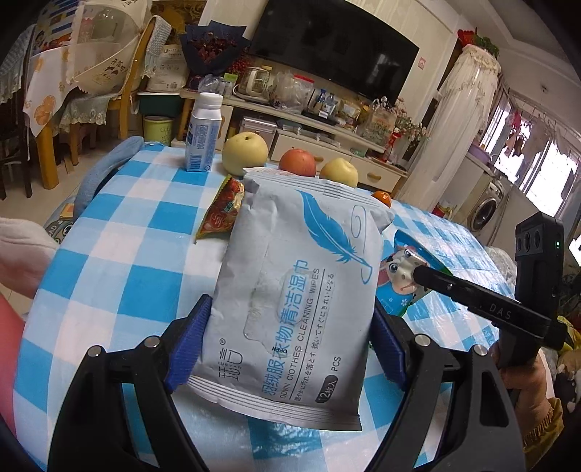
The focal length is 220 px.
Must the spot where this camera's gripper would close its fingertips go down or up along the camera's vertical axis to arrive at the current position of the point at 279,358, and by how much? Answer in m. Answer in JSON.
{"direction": "down", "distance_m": 0.021}

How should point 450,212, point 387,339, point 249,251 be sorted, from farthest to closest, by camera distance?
point 450,212
point 249,251
point 387,339

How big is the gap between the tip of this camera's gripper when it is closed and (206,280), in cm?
10.8

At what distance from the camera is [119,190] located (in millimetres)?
250

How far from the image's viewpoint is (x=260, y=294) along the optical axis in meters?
0.10

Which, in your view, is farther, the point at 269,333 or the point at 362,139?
the point at 362,139

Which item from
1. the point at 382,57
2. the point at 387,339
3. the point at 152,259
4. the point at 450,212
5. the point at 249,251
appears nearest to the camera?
the point at 387,339

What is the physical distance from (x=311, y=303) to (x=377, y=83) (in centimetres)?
187.1

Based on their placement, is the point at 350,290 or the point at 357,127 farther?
the point at 357,127

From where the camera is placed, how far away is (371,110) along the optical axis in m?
1.35

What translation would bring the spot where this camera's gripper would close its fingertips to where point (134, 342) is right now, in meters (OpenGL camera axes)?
(-0.121, -0.048, 0.000)

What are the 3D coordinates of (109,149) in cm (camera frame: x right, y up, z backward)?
(-123.4, 61.2, -108.8)

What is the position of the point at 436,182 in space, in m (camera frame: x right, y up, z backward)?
(1.284, 0.466, -1.558)

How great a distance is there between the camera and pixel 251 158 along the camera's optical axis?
353 millimetres

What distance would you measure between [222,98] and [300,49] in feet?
4.42

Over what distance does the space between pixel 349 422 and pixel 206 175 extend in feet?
1.23

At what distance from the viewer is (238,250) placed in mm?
107

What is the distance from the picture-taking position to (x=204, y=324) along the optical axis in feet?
0.31

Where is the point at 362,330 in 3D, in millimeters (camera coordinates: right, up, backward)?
(35, -44, -94)

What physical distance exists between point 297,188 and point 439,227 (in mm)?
672

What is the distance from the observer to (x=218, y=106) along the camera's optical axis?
0.30 meters

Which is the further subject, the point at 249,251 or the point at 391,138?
the point at 391,138

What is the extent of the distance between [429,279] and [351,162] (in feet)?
4.90

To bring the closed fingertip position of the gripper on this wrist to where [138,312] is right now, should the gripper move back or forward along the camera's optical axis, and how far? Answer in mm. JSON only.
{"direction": "forward", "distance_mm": 21}

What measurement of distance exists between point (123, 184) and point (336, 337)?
34.1cm

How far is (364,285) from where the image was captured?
0.10 meters

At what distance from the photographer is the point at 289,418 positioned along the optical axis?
8.2 centimetres
